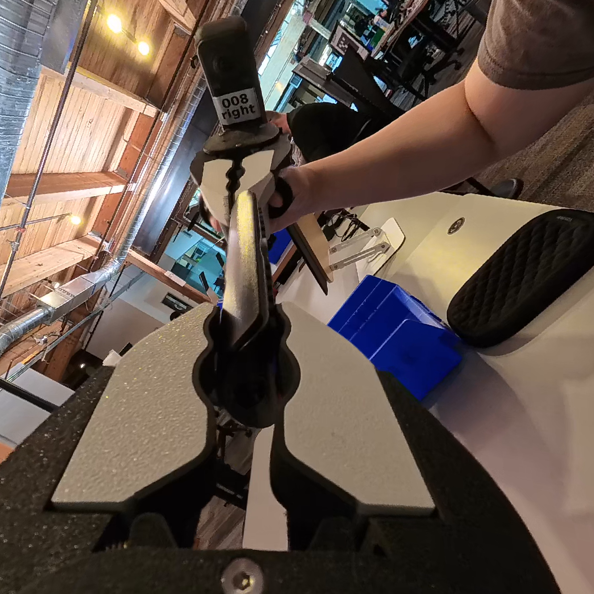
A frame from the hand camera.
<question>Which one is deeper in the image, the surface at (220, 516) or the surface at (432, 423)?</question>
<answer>The surface at (220, 516)</answer>
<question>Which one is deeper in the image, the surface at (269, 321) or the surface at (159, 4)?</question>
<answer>The surface at (159, 4)</answer>
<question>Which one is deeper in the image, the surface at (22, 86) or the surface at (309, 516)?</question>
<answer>The surface at (22, 86)</answer>
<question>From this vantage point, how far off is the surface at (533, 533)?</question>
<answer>30.1 cm</answer>
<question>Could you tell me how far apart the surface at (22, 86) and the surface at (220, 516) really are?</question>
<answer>324.9 cm</answer>
